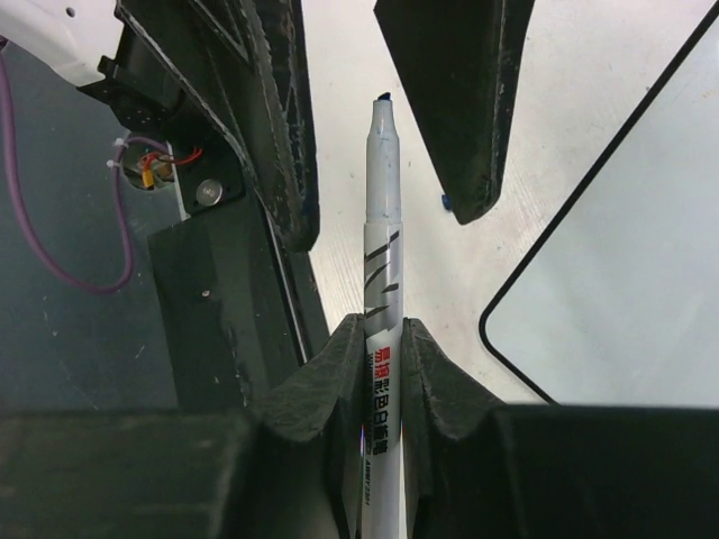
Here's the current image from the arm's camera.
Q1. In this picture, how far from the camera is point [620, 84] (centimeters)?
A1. 42.5 centimetres

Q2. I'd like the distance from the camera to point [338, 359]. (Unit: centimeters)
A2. 10.6 centimetres

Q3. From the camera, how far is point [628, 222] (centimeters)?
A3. 31.0 centimetres

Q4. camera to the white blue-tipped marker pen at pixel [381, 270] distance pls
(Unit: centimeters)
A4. 12.1 centimetres

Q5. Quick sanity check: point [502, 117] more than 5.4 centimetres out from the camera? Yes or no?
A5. yes

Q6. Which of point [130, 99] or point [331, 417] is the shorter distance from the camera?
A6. point [331, 417]

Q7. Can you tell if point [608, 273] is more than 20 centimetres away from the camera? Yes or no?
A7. yes

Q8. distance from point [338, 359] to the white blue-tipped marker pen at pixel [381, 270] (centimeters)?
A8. 2.7 centimetres

